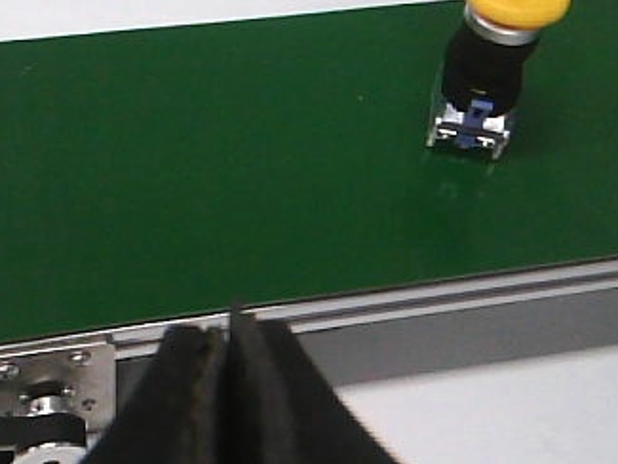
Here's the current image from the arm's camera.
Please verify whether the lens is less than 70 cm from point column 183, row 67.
Yes.
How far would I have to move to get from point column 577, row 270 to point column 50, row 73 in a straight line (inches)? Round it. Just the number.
9
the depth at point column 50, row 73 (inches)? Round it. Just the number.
15
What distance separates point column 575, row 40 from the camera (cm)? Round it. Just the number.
43
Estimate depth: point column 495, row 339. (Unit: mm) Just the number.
397
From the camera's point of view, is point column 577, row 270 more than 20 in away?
No.
